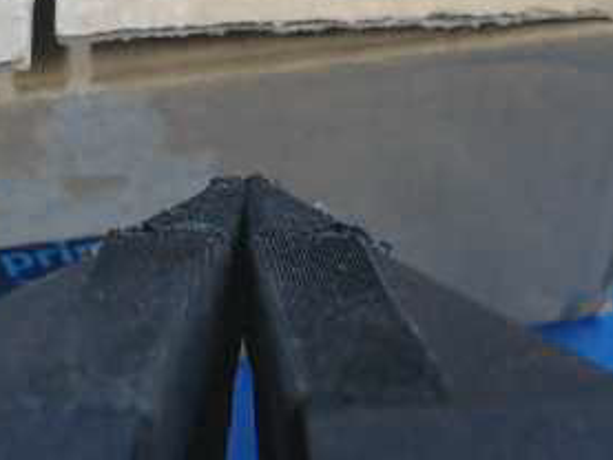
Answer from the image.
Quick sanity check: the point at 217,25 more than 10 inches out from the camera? no
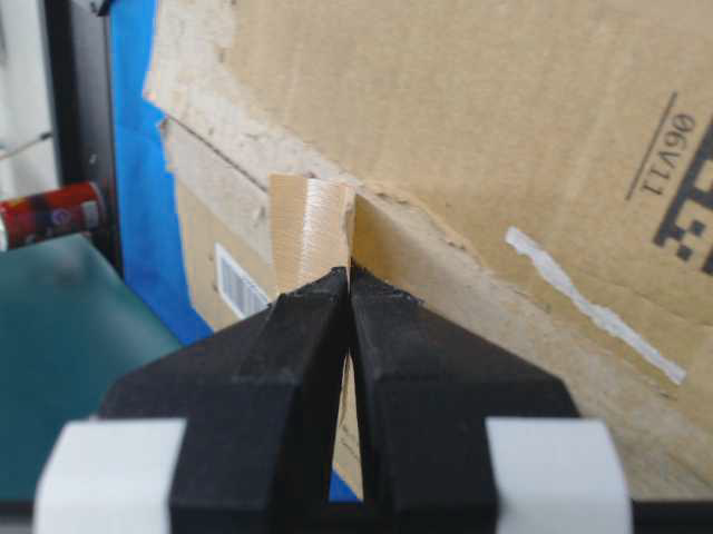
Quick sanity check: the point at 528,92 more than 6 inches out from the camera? no
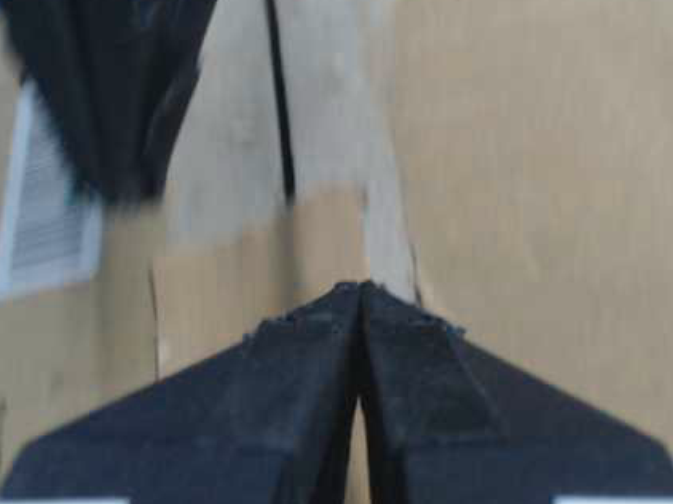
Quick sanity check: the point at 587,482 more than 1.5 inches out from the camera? yes
